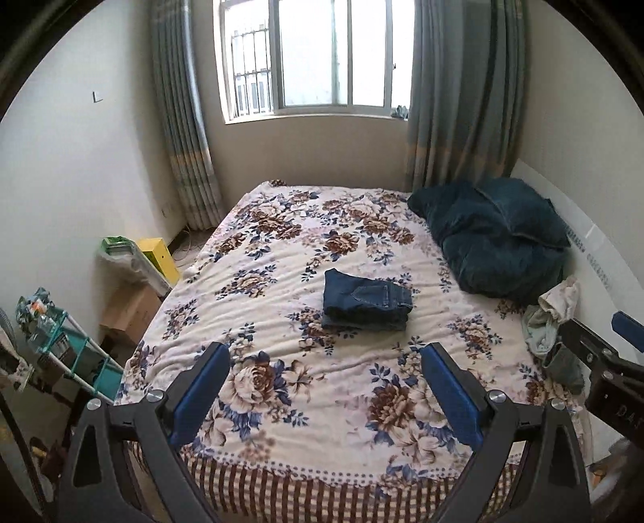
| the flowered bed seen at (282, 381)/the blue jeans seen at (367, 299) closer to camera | The flowered bed. |
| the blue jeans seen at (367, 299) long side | 0.284 meters. |
